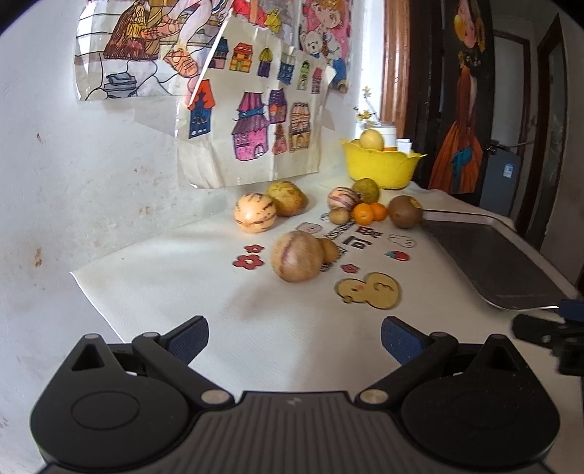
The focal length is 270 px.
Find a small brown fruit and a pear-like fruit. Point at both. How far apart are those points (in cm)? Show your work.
Small brown fruit: at (329, 249), depth ≈ 27.7 cm
Pear-like fruit: at (286, 197), depth ≈ 37.4 cm
Offset across the image ≈ 8.8 cm
Depth offset = 37.4 − 27.7 = 9.7 cm
Straight-line distance = √(offset across the image² + depth offset²) = √(8.8² + 9.7²) = 13.1 cm
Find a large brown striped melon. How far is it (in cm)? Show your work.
Position in the image: (296, 256)
Edges: (271, 256), (324, 256)
Size in the image = 324 − 271 = 53 px
Physical size ≈ 5.0 cm
Depth = focal length × physical size / size in the image = 270 × 5.0 / 53 = 25.5 cm
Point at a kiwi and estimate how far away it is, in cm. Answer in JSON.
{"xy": [405, 211], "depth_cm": 37.4}
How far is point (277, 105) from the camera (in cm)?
40.9
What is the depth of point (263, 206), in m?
0.32
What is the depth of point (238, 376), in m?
0.15
